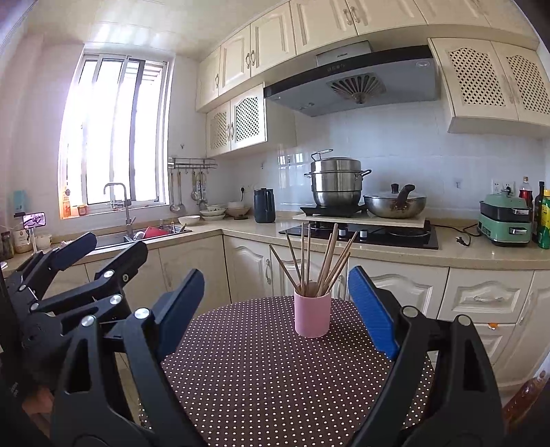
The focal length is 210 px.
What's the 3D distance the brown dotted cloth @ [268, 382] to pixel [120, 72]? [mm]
1992 millimetres

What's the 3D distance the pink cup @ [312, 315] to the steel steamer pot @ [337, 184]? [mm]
663 millimetres

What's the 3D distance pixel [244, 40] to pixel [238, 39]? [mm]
83 millimetres

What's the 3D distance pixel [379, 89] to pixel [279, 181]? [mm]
964 millimetres

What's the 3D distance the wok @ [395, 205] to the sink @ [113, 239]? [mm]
1515 millimetres

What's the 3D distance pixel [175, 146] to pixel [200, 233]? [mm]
803 millimetres

